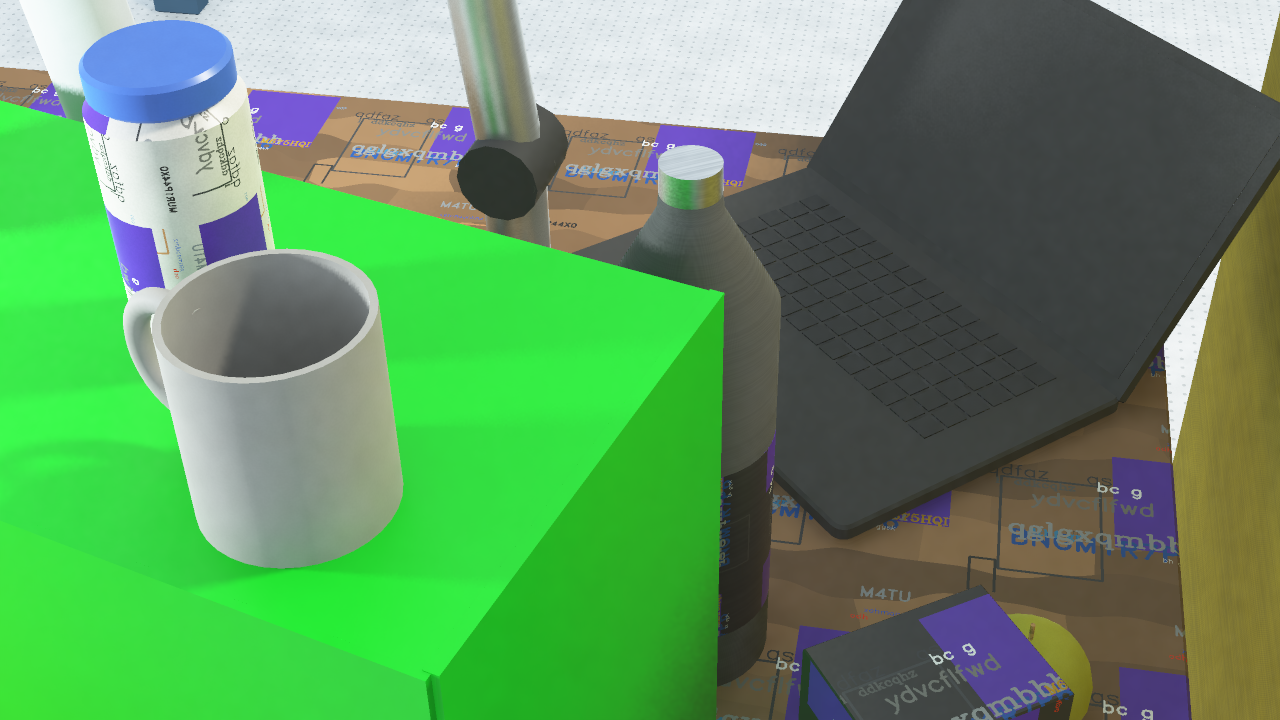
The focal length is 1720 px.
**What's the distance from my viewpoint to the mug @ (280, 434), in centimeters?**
58.0

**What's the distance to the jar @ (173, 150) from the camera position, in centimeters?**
64.1

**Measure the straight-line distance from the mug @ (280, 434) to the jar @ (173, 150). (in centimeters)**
13.1

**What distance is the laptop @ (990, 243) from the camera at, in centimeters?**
120.5

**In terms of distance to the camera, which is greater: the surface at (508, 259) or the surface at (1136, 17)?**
surface at (1136, 17)

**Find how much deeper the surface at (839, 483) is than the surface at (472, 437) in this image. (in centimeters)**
38.1

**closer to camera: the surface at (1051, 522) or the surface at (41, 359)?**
surface at (41, 359)

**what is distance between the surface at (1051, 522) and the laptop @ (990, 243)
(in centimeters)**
24.3

